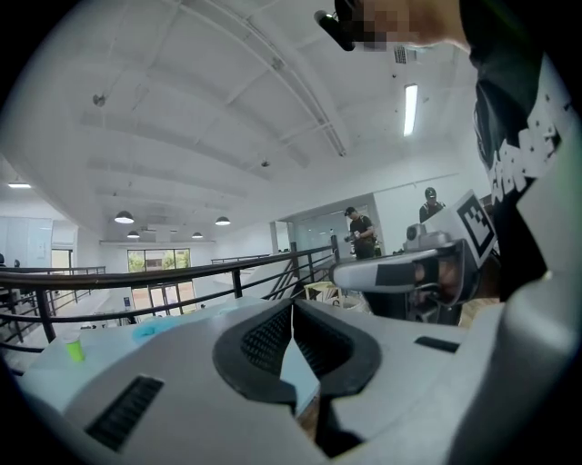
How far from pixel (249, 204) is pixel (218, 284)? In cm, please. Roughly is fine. about 482 cm
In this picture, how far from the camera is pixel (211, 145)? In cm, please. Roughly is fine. about 302 cm
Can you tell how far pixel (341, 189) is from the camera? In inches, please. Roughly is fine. about 148 in
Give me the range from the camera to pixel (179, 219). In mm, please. about 5952 mm
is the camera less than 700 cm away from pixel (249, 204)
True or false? true
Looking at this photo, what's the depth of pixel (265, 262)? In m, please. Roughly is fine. about 1.49 m
